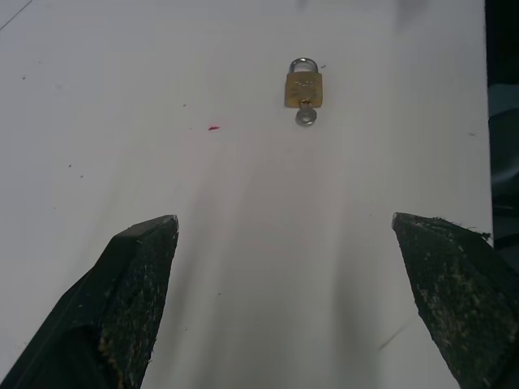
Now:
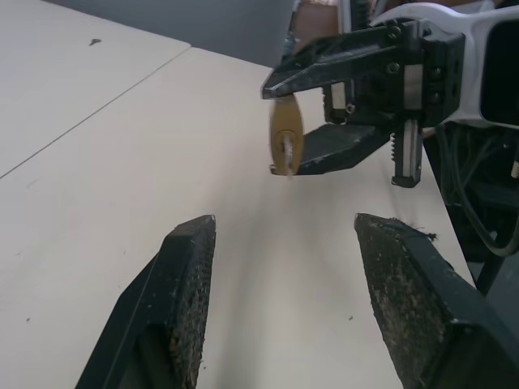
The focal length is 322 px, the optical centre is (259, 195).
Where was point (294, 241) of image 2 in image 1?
[287, 22]
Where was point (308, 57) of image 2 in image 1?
moved
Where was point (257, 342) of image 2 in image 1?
[239, 95]
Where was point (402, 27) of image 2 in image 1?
out of view
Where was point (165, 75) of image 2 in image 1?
out of view
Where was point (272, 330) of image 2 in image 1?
[254, 86]
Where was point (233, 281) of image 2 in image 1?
[223, 56]
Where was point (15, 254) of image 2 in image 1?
[49, 52]
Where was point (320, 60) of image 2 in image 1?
moved
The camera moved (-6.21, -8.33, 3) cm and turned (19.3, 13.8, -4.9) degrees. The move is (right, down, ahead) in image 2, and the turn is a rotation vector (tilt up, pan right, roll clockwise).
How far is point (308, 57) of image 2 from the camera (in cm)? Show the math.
Same point in image 1: it moved, so can't triangulate
Depth ≈ 11.3 cm
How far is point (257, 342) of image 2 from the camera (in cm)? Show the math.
Same point in image 1: (239, 95)
Lens distortion: small
Without the rotation = (239, 95) rotated by (-19.3, -13.8, 4.9) degrees = (165, 200)
Shift in y = 200 - 342 = -142 px
Pixels from centre = 200 - 195 = 5 px
Depth = (focal length · move down - pixels from centre · move ahead) / shift = (322 · (-8.33) - 5 · 3) / (-142) = (-2682.26 - 15) / (-142) = -2697.26 / (-142) = 19.0 cm
